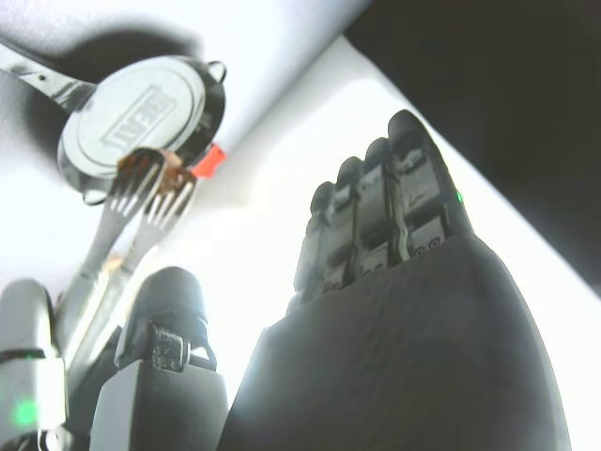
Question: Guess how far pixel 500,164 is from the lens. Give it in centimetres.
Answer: 47.5 centimetres.

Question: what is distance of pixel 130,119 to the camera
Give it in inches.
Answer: 10.2 inches.

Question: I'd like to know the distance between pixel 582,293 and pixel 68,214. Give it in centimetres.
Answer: 62.7 centimetres.

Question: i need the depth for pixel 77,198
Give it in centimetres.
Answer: 28.7 centimetres.

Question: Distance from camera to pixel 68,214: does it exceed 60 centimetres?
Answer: No.

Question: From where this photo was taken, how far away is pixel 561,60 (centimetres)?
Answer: 43.8 centimetres.

